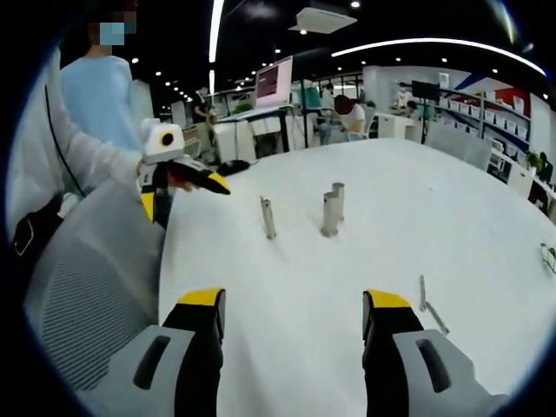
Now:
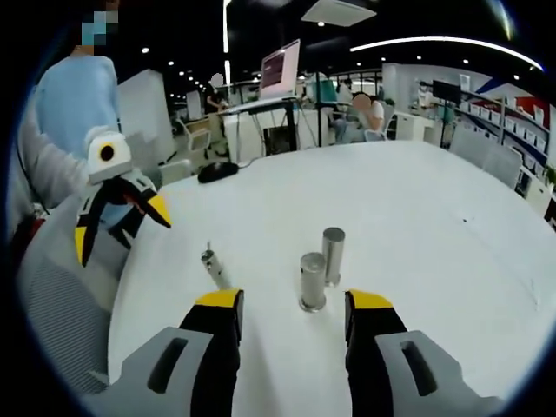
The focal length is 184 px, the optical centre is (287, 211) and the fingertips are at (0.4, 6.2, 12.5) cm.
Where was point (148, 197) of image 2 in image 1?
[207, 174]
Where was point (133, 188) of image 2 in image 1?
[189, 169]
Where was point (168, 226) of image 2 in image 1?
[228, 193]
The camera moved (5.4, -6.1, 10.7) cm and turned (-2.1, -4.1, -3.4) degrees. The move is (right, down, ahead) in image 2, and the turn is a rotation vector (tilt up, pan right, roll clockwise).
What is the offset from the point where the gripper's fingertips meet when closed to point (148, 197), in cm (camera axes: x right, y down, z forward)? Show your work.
Match in image 1: (207, 174)
Lens distortion: too large to triangulate
Depth ≈ 18.1 cm
Right of the camera ≈ -17.1 cm
Down from the camera ≈ -1.8 cm
From the fingertips = (right, down, depth) - fingertips = (-17.1, -1.8, 18.1) - (0.4, 6.2, 12.5) = (-17.5, -8.0, 5.6) cm
Between the fingers? no
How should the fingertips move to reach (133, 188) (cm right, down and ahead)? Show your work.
Match in image 1: (189, 169)
Lens distortion: too large to triangulate
Depth ≈ 18.3 cm
Right of the camera ≈ -20.8 cm
Down from the camera ≈ -3.2 cm
From the fingertips = (right, down, depth) - fingertips = (-20.8, -3.2, 18.3) - (0.4, 6.2, 12.5) = (-21.2, -9.4, 5.8) cm
Between the fingers? no
